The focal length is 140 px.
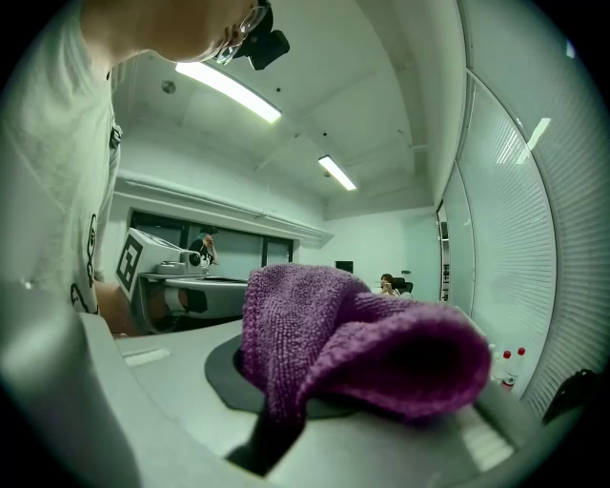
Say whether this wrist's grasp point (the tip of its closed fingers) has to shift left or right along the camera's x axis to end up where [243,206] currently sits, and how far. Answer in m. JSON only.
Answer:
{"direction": "left", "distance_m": 0.942}

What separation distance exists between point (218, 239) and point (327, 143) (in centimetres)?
281.1

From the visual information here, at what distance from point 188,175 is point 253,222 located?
1492mm

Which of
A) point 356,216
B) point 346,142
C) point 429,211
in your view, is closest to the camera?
point 346,142

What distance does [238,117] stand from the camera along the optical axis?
1.752 m

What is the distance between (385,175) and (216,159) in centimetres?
382.2

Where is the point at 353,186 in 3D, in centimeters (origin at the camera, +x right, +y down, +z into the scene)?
(108.1, -112.0, 288.3)

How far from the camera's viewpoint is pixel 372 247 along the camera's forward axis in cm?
348.9

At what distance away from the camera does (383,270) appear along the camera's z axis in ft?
10.538

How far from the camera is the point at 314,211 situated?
4186mm

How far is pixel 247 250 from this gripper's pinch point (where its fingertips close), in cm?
329.2

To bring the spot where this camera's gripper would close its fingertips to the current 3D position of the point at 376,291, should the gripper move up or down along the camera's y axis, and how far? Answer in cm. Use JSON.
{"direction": "down", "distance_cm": 79.8}

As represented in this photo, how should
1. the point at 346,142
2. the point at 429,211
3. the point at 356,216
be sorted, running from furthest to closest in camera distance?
the point at 356,216 → the point at 429,211 → the point at 346,142

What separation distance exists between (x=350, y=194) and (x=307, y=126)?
2545 mm

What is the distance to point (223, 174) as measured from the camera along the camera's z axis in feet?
7.542

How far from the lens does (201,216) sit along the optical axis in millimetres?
2162

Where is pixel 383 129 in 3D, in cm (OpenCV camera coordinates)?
(138.0, -186.5, 190.6)

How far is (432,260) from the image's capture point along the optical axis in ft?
8.271

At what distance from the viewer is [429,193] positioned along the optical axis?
2.681m

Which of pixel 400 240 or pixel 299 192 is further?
pixel 299 192

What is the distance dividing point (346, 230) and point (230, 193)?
3112 millimetres

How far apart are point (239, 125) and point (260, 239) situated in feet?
7.984

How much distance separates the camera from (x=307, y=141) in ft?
7.527

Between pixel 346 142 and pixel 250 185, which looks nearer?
pixel 346 142

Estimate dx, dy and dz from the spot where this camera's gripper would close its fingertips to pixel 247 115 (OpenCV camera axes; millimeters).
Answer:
(-842, -1947, 1629)

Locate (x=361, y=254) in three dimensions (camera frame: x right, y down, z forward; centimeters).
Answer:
(156.9, 43.2, 364.1)

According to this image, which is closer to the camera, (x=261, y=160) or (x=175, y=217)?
(x=175, y=217)
